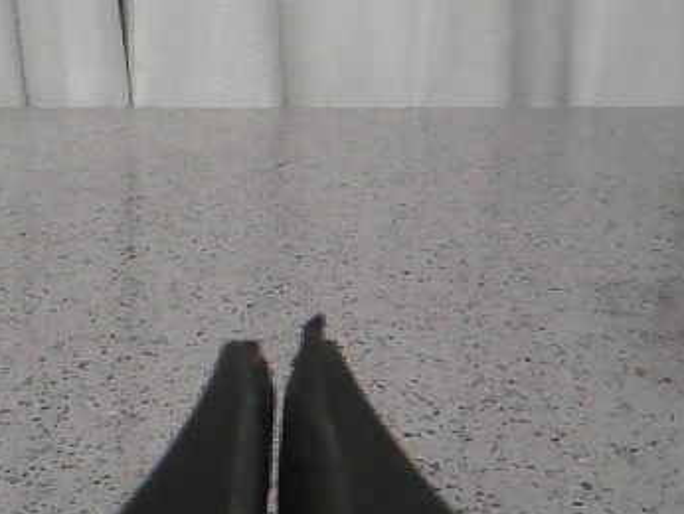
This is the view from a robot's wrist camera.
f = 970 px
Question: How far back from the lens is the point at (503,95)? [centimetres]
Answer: The range from the camera to the point at (503,95) is 67.2 centimetres.

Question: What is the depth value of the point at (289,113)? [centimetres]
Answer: From the lens, the point at (289,113) is about 64.4 centimetres away.

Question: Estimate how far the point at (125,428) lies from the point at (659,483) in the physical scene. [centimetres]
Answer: distance from the point at (659,483) to the point at (125,428) is roughly 15.8 centimetres

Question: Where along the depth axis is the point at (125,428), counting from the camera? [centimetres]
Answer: The camera is separated from the point at (125,428) by 31.1 centimetres.

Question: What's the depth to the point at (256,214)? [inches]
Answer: From where the picture was taken, the point at (256,214) is about 18.9 inches away.

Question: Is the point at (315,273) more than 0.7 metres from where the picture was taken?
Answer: no

